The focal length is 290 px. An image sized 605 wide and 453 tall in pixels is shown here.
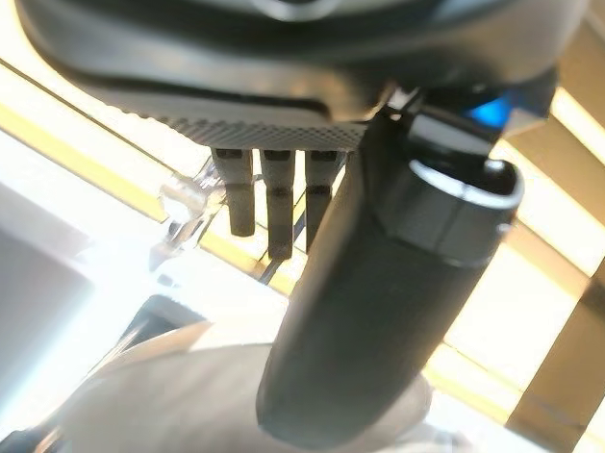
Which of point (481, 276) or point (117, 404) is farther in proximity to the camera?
point (117, 404)

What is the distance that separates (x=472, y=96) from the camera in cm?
5.3

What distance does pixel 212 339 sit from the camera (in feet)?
0.455

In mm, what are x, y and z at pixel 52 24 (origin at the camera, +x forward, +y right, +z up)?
(47, -38, 31)

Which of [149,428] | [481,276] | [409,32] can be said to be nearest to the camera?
[409,32]

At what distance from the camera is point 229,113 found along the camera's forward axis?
0.063 meters

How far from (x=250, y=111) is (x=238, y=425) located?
13.5cm

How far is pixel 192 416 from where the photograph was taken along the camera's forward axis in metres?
0.133

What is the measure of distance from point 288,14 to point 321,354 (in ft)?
0.232

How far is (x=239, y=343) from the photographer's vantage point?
139 millimetres

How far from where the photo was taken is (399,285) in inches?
2.33

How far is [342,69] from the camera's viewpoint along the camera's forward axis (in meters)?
0.049

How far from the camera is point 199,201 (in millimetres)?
294

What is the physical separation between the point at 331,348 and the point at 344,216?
0.034 metres

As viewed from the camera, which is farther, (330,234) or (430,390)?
(430,390)

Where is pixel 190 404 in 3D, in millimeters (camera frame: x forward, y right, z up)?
(133, -50, -80)

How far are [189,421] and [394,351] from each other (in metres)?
0.114

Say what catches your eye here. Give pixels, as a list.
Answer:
- pale plate (177, 402)
